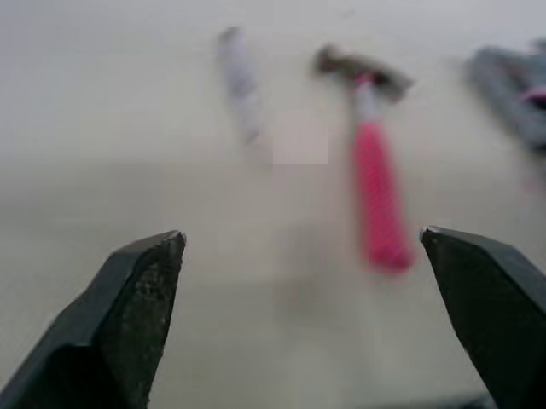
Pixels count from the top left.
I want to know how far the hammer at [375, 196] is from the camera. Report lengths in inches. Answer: Looks like 6.5 in.
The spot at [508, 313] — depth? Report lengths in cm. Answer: The camera is 6.6 cm from the spot at [508, 313].
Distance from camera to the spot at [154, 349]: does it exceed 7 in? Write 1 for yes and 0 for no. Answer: 0
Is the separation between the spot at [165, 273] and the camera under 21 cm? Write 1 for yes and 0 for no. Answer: 1
